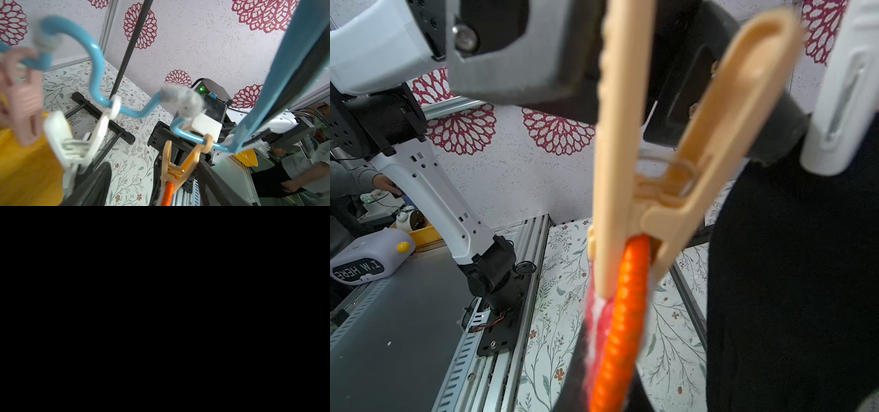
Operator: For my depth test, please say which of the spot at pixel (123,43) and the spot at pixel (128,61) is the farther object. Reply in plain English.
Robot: I think the spot at pixel (123,43).
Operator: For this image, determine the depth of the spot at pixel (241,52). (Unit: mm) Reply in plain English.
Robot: The depth is 562 millimetres.
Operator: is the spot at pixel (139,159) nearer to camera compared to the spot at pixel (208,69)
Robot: yes
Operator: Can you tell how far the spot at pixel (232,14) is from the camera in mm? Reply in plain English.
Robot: Estimated at 511 millimetres.
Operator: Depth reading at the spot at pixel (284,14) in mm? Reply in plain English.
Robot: Approximately 460 millimetres.
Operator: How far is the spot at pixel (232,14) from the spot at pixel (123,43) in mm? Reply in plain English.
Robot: roughly 606 millimetres
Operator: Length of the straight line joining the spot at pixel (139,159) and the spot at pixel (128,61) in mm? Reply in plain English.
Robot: Approximately 360 millimetres.
